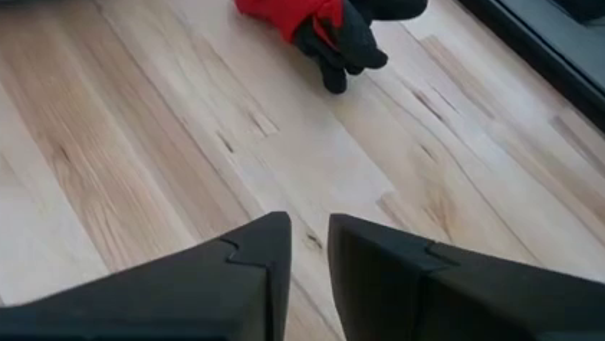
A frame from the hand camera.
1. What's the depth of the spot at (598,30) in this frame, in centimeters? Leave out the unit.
270
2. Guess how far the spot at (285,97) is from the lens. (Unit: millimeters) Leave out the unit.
315
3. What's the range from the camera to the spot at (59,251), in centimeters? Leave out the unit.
21
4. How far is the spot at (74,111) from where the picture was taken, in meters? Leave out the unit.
0.25
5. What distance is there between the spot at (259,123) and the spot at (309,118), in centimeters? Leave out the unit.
4
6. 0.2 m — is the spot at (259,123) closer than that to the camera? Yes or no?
no
